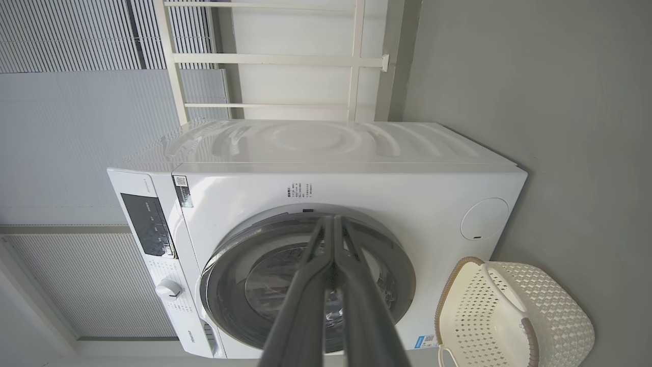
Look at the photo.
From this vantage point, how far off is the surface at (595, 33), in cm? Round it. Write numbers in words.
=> Thirty-four centimetres.
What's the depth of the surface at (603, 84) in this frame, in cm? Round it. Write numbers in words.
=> Thirty-four centimetres.
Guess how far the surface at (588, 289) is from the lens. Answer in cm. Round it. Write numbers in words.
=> Thirty-six centimetres.
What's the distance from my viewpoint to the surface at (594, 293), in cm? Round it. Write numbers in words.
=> Thirty-five centimetres.
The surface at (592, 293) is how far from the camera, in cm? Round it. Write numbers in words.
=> Thirty-five centimetres.
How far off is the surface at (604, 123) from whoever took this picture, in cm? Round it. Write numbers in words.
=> Thirty-four centimetres.
